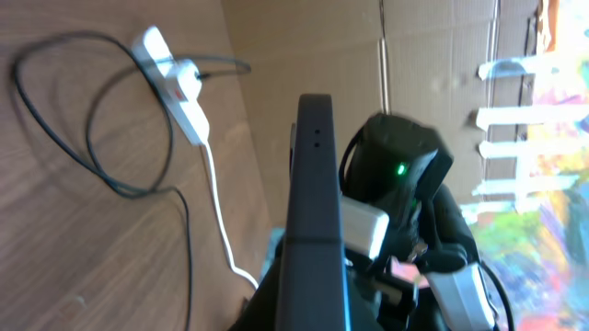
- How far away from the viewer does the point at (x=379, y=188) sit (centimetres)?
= 23.3
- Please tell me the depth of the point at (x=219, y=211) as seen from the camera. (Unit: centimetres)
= 64.2
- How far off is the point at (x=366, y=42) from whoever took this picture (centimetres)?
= 87.9
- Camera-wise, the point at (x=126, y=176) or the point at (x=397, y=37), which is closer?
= point at (x=126, y=176)
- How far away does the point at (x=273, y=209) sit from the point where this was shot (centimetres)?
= 109.7
